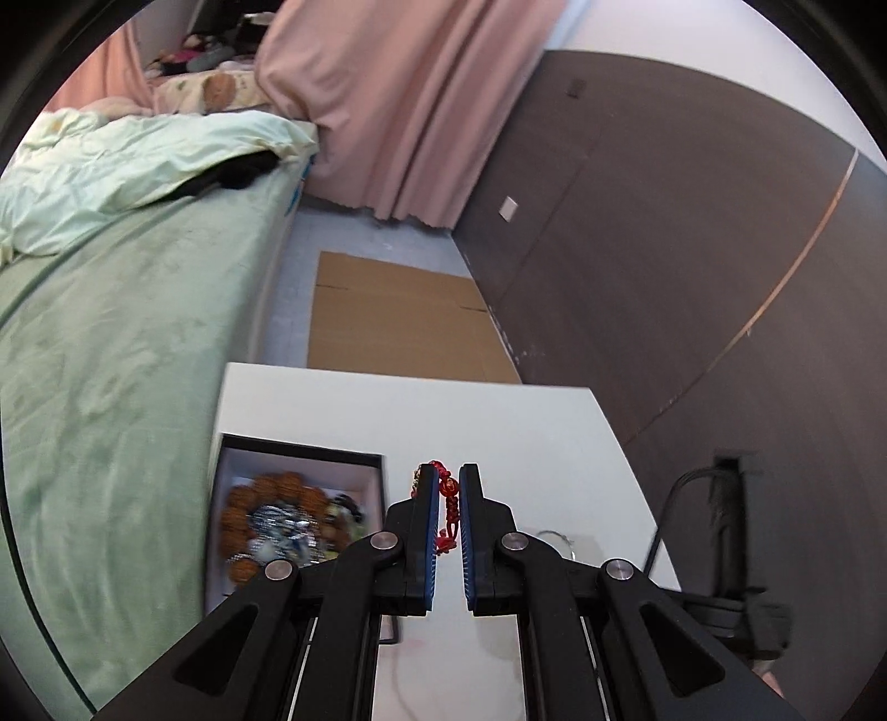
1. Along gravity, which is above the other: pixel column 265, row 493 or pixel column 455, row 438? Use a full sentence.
The one that's higher is pixel column 265, row 493.
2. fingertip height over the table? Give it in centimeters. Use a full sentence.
The fingertips are 13.1 cm off the table.
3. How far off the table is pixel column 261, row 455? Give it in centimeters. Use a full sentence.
Measured up from the table, pixel column 261, row 455 is at 4.6 cm.
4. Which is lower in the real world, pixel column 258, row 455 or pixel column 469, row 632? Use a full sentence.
The one that's lower is pixel column 469, row 632.
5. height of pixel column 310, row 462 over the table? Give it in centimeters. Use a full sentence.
Relative to the table, the height of pixel column 310, row 462 is 4.5 cm.
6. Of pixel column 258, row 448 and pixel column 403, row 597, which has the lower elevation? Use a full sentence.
The one that's lower is pixel column 258, row 448.
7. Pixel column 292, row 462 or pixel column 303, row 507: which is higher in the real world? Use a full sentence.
The one that's higher is pixel column 292, row 462.
